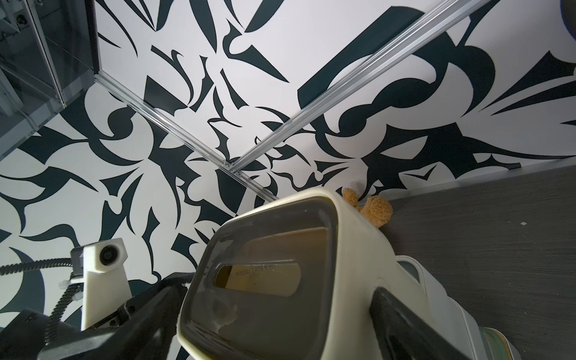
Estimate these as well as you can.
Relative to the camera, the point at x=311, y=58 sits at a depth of 0.435 metres.
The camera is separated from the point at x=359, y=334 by 0.086 metres.
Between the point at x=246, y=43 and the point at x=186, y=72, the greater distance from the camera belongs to the point at x=186, y=72.
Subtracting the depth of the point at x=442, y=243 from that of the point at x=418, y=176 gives 0.099 metres.
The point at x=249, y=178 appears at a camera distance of 0.931 metres.
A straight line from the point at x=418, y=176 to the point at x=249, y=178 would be 0.641 metres long.
